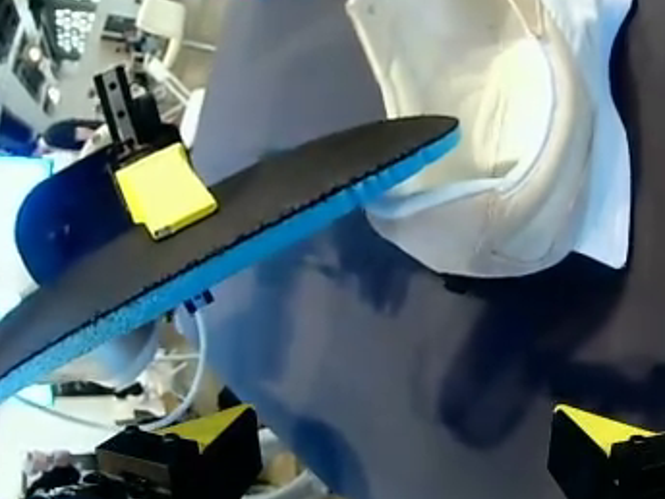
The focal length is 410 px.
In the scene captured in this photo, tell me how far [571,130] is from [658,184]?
3.05 inches

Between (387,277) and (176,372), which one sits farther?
(176,372)

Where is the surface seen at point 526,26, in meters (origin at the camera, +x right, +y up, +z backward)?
(0.063, 0.079, -0.113)

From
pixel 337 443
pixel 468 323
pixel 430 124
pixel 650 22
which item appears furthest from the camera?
pixel 337 443

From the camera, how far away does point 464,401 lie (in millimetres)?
236

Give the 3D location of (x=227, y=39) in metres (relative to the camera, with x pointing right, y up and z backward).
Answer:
(-0.232, 0.425, -0.740)

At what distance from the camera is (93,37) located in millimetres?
5734

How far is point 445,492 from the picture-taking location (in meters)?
0.24

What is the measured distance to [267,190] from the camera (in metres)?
0.11

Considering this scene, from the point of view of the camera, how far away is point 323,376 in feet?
1.21

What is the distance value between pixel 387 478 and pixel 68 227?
0.29m

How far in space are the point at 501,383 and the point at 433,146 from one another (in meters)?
0.17

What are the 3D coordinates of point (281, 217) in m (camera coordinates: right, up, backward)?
(-0.011, 0.007, -0.084)

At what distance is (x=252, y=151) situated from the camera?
54.2 centimetres

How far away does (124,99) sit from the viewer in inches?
6.69

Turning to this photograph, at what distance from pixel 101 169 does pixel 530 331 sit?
24.5 centimetres

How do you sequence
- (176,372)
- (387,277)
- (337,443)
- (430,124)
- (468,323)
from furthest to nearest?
1. (176,372)
2. (337,443)
3. (387,277)
4. (468,323)
5. (430,124)

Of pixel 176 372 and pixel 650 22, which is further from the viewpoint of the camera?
pixel 176 372

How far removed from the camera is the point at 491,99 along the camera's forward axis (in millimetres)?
185

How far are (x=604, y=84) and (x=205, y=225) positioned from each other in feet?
0.59

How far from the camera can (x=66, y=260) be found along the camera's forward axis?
0.18 metres

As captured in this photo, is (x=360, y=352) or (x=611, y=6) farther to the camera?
(x=360, y=352)

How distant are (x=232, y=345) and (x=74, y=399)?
184.02 inches
